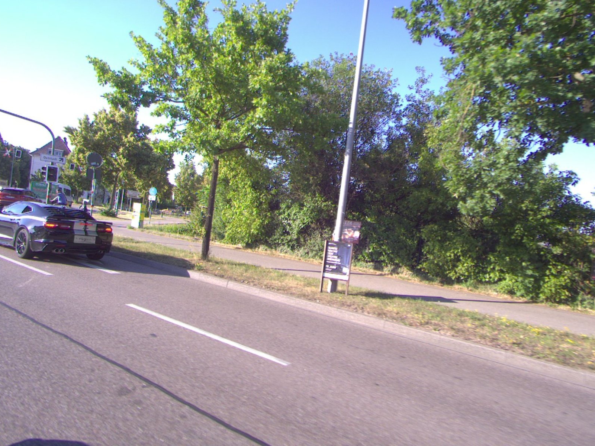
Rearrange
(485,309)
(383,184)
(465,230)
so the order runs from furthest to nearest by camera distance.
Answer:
(383,184), (465,230), (485,309)

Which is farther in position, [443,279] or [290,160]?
[290,160]

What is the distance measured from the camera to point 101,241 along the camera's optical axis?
9.16 m

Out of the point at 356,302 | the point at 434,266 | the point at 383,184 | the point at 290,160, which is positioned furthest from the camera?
the point at 383,184

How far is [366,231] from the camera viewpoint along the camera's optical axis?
1403 centimetres

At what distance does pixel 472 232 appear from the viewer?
520 inches

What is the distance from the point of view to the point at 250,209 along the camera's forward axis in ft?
57.8

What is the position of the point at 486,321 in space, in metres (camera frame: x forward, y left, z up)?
(7.45, -3.96, -1.97)

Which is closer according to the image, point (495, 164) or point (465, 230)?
point (495, 164)

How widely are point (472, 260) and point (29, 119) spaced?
2349 centimetres

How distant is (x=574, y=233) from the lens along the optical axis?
10.3m

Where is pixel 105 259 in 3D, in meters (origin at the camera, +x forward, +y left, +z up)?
(10.04, 5.13, -0.94)

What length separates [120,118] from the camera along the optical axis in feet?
104

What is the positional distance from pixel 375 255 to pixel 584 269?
21.0 ft

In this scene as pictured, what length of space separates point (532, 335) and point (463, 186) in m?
3.62

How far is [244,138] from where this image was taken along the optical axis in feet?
33.0

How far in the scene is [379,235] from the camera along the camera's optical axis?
13.8 meters

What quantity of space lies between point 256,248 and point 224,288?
815cm

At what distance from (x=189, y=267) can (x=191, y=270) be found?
1.07ft

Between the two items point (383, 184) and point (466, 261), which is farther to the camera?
point (383, 184)

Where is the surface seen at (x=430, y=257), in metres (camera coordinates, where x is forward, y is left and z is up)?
(11.87, -4.39, -1.07)

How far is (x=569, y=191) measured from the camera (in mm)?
10724

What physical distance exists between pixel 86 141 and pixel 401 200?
27529mm
